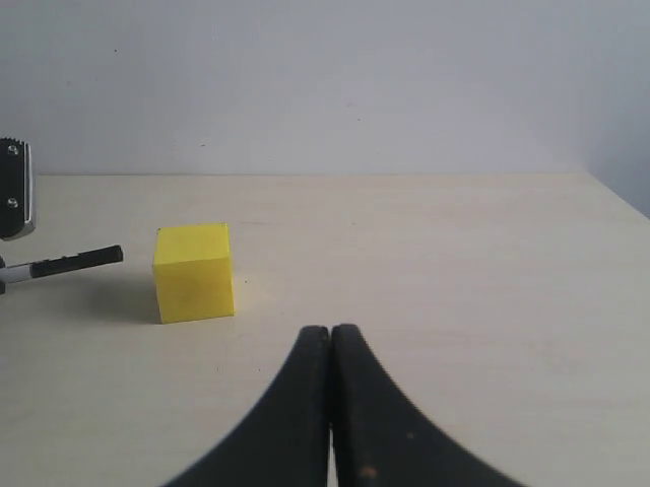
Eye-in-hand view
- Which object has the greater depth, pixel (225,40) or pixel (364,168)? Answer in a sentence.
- Of pixel (225,40) and pixel (364,168), the one farther from the camera is pixel (364,168).
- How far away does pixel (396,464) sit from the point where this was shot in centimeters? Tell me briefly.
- The camera sees pixel (396,464) at a depth of 6.5 cm.
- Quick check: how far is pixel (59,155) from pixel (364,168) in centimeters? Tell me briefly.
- Pixel (59,155) and pixel (364,168) sit about 35.6 cm from each other.
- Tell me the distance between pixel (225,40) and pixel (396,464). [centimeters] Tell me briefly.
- The straight-line distance between pixel (225,40) and pixel (396,464) is 52.4 cm.
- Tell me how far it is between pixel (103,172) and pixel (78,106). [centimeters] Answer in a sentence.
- Pixel (78,106) lies at a distance from pixel (103,172) of about 8.1 cm.
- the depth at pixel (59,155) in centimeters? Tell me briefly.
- The image puts pixel (59,155) at a depth of 58.4 cm.
